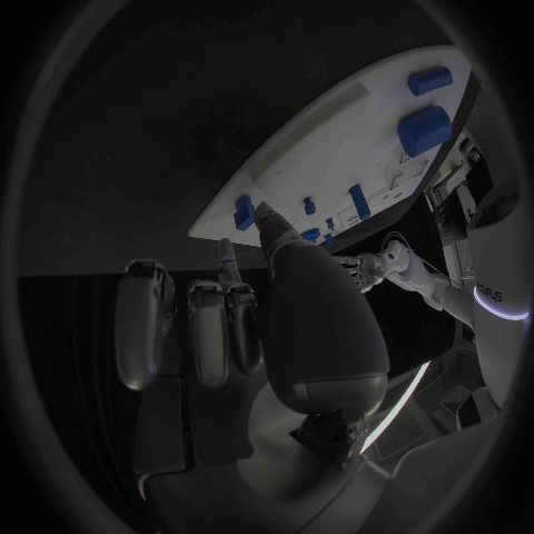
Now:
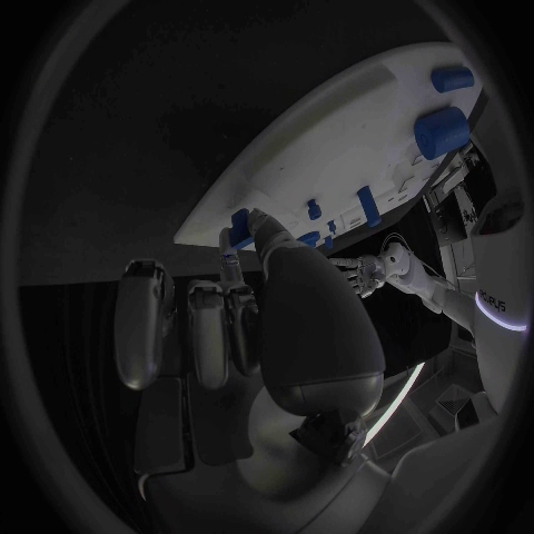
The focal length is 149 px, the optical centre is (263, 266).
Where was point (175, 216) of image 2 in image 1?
[191, 211]
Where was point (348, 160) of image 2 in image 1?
[336, 163]
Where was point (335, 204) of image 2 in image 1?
[329, 201]
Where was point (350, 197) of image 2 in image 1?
[343, 195]
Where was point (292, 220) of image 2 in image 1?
[292, 217]
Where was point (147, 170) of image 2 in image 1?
[172, 172]
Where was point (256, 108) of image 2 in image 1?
[260, 125]
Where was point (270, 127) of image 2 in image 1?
[271, 139]
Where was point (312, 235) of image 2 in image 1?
[312, 232]
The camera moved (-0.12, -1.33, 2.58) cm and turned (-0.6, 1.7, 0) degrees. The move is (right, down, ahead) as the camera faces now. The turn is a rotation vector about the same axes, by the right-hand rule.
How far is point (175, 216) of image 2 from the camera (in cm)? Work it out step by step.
Same point in image 1: (191, 211)
Lens distortion: too large to triangulate
Estimated depth ~ 13.2 cm
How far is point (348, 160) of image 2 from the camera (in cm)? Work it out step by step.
Same point in image 1: (336, 163)
Lens distortion: too large to triangulate
Estimated depth ~ 10.1 cm
